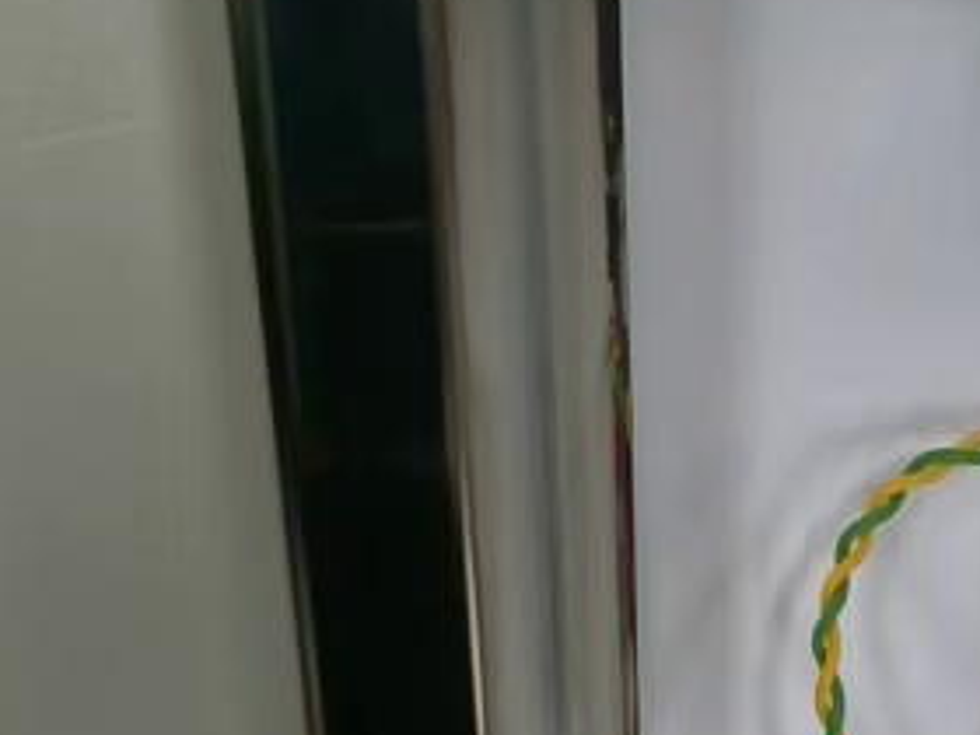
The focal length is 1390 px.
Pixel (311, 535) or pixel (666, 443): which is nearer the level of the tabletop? Pixel (666, 443).
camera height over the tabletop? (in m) ~0.108 metres.
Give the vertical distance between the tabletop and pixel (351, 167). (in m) ~0.031 metres.
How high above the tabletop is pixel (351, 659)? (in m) ~0.031 metres.
